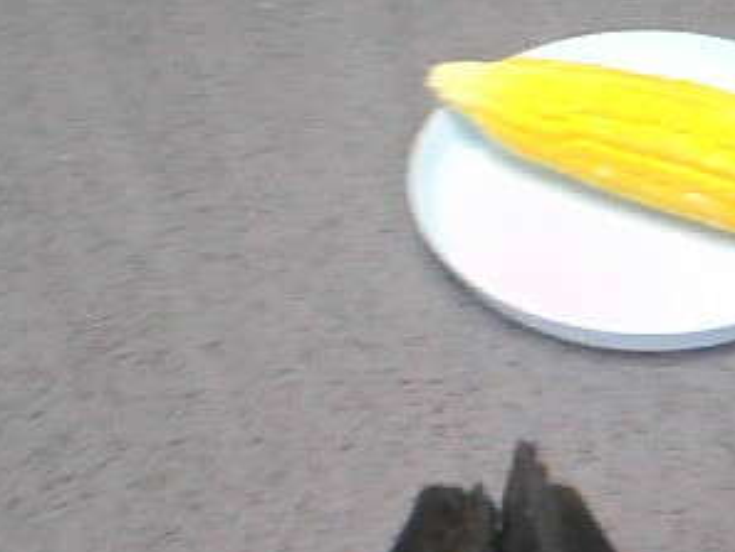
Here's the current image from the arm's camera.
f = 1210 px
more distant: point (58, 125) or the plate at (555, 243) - Point (58, 125).
